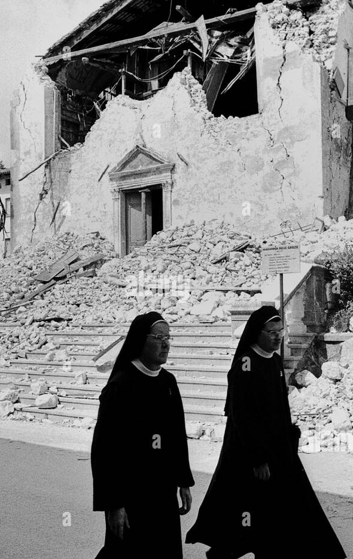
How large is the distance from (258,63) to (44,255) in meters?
9.13

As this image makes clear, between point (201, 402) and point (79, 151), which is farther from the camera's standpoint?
point (79, 151)

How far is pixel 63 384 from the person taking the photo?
38.6 ft

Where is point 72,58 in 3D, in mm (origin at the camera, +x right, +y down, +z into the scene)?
(-3862, -8169, 24685)

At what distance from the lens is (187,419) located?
980 cm

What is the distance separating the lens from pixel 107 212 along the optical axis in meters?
22.7

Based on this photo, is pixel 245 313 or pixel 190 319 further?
pixel 190 319

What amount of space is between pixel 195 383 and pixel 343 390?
94.5 inches

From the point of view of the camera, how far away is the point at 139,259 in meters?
19.4

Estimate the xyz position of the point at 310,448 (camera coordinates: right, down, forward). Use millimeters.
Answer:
(1675, 2125, 8200)

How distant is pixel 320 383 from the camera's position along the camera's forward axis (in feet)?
32.0

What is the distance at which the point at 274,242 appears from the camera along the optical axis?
713 inches

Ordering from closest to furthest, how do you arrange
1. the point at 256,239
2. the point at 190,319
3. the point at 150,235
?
1. the point at 190,319
2. the point at 256,239
3. the point at 150,235

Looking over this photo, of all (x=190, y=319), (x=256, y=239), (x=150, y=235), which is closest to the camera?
(x=190, y=319)

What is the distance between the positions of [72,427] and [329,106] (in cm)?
1279

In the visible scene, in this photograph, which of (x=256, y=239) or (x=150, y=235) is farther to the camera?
(x=150, y=235)

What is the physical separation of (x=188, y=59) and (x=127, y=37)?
3.71 meters

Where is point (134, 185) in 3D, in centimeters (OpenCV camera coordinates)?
(-138, -311, 2195)

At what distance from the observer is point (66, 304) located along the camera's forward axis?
55.9 ft

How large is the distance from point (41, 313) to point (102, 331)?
3045 millimetres

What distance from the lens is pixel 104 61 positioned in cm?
2498

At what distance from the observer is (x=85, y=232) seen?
23.1 m

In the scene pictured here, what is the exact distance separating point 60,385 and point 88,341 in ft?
6.44
